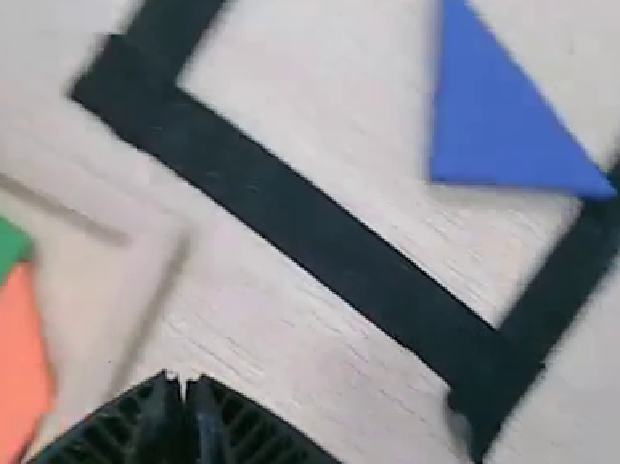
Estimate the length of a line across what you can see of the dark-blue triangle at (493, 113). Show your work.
Actual size ~ 3.2 cm
Edge pixels: (427, 164), (534, 82)
Size in the image = sqrt((534 - 427)**2 + (164 - 82)**2) = 135 px
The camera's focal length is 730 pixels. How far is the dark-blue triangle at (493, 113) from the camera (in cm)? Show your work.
Depth = focal length * actual size / size in the image = 730 * 3.2 / 135 = 17.3 cm
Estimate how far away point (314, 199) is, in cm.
18.3
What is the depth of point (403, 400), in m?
0.191
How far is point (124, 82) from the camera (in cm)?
17.6
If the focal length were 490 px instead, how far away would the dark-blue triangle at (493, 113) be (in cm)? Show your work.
Depth = focal length * actual size / size in the image = 490 * 3.2 / 135 = 11.6 cm
